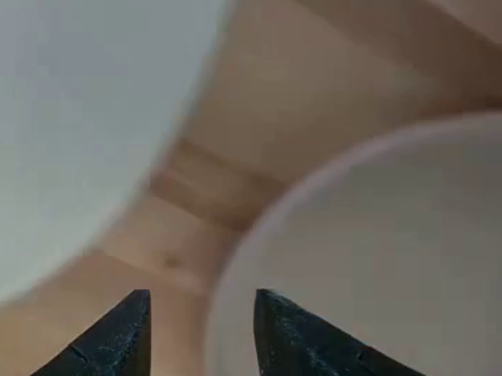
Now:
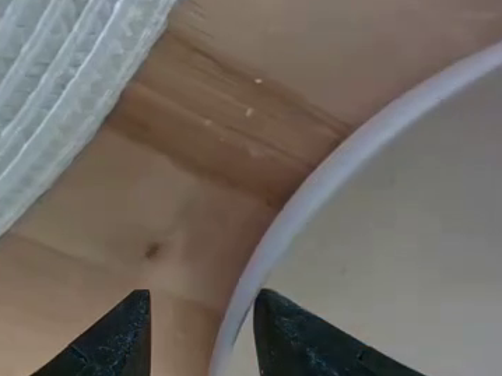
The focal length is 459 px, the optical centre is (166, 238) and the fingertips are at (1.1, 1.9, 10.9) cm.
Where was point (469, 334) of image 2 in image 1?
[407, 332]
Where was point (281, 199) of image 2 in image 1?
[244, 226]
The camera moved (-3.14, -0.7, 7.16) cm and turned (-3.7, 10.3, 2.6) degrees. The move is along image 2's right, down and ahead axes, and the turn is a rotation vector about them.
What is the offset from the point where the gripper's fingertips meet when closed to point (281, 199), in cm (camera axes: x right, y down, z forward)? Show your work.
In image 1: (244, 226)
Lens distortion: small
Without the rotation = (244, 226) rotated by (3.7, -10.3, -2.6) degrees = (160, 195)
Shift in x = 160 - 281 = -121 px
Pixels from centre = 160 - 166 = -6 px
Depth = (focal length * move right - pixels from centre * move ahead) / shift = (459 * (-3.14) - (-6) * 7.16) / (-121) = (-1441.26 - (-42.96)) / (-121) = -1398.3 / (-121) = 11.6 cm
Right of the camera = (x - centre x) * depth / focal length = (281 - 166) * 11.6 / 459 = 2.9 cm
Down from the camera = (y - centre y) * depth / focal length = (199 - 238) * 11.6 / 459 = -1.0 cm
From the fingertips = (right, down, depth) - fingertips = (2.9, -1.0, 11.6) - (1.1, 1.9, 10.9) = (1.8, -2.9, 0.7) cm
Between the fingers? no
